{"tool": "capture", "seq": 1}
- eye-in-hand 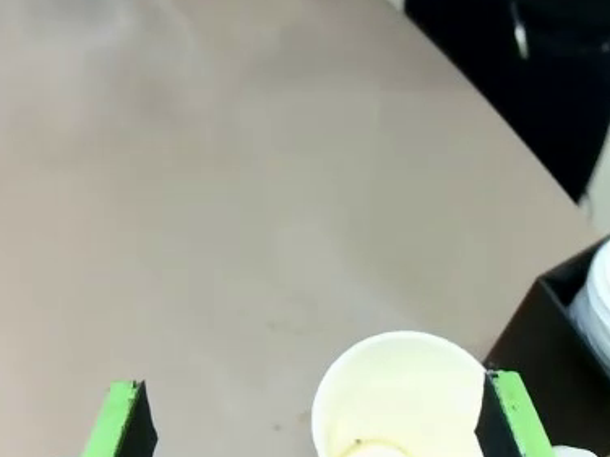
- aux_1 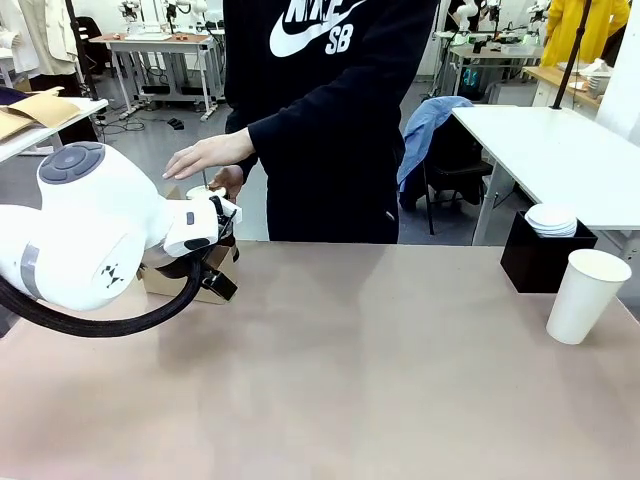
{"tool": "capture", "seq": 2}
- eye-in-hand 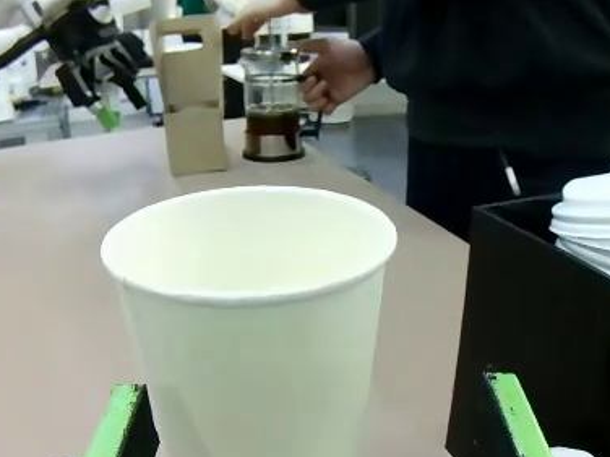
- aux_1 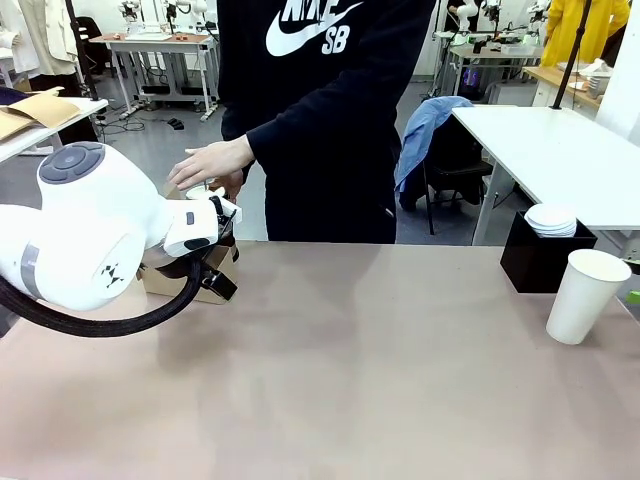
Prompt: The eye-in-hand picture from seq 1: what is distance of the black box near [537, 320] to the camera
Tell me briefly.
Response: The black box near [537, 320] sits 33.1cm from the camera.

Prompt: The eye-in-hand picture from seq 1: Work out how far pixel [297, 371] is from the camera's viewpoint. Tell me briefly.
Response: Seen from the camera, pixel [297, 371] lies at a depth of 43.9cm.

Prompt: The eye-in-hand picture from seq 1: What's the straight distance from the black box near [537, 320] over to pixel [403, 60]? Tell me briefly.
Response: A string stretched from the black box near [537, 320] to pixel [403, 60] would measure 39.4cm.

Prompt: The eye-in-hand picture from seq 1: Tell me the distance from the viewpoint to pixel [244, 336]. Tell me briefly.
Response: Along the camera's viewing axis, pixel [244, 336] is 45.6cm out.

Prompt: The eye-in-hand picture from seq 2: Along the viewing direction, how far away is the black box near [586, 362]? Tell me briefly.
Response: The z-distance from the camera to the black box near [586, 362] is 19.9cm.

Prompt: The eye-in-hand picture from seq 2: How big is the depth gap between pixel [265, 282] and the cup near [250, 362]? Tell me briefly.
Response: Relative to the camera, pixel [265, 282] is deeper than the cup near [250, 362] by 6.4cm.

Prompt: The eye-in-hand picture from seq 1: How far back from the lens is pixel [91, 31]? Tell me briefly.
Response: The depth of pixel [91, 31] is 68.2cm.

